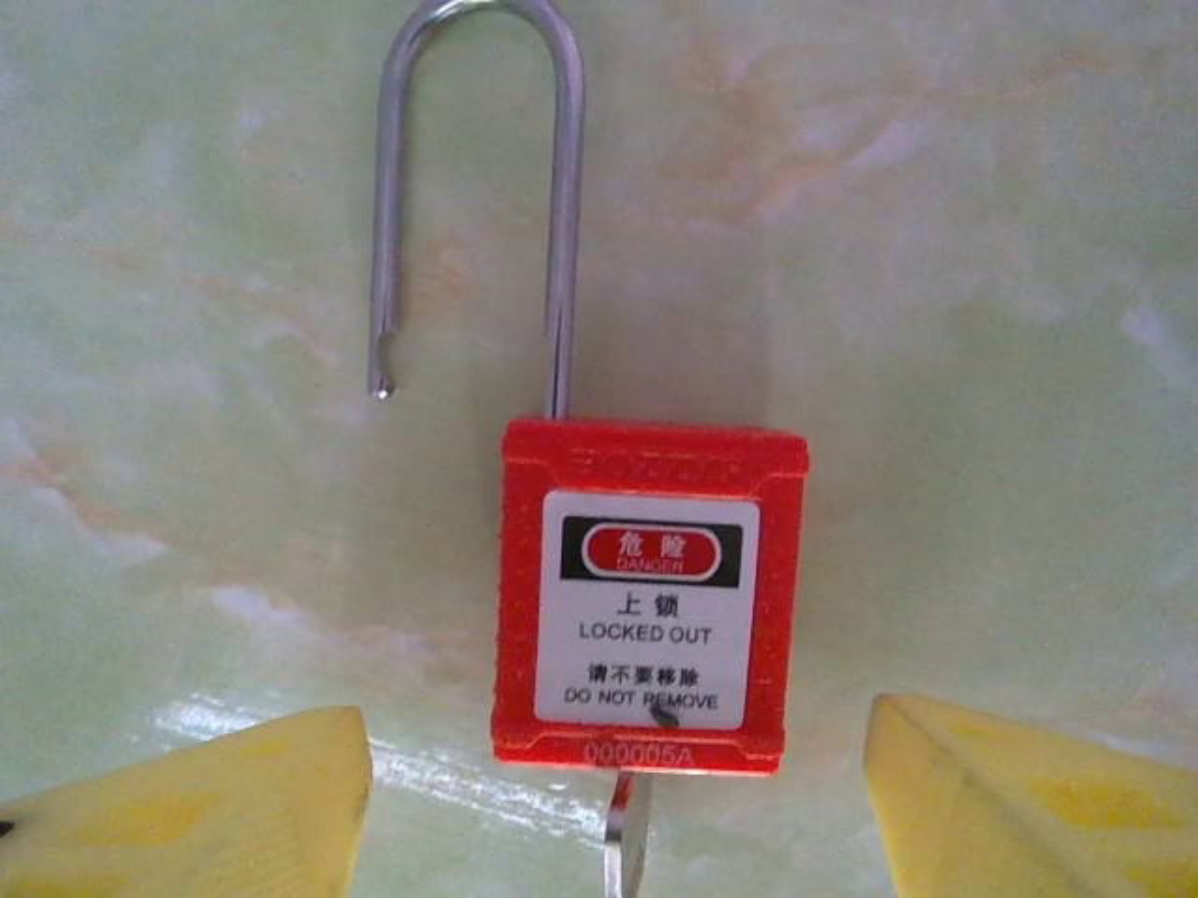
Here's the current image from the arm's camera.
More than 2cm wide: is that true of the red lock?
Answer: yes
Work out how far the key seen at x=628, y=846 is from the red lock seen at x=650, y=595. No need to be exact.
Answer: 5cm
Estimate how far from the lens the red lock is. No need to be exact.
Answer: 9cm
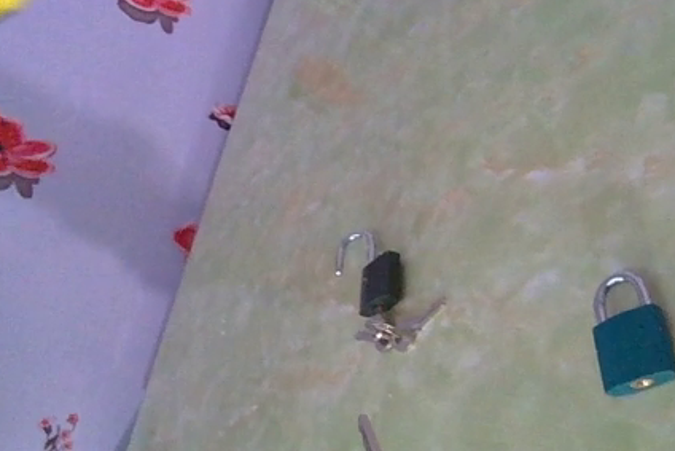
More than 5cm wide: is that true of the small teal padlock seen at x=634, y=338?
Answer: no
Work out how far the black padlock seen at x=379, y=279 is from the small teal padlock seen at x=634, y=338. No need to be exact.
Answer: 16cm
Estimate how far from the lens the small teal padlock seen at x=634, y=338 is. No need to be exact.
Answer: 20cm
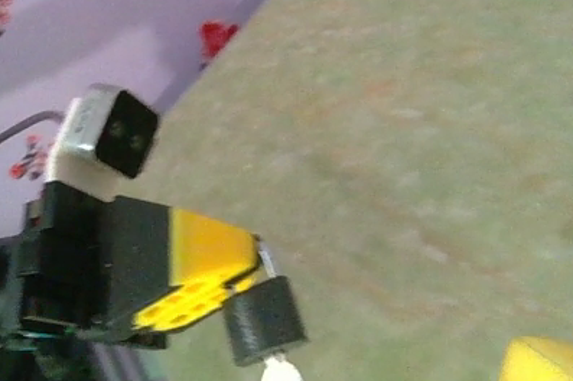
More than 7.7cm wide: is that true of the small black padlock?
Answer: no
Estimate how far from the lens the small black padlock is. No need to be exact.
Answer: 23cm
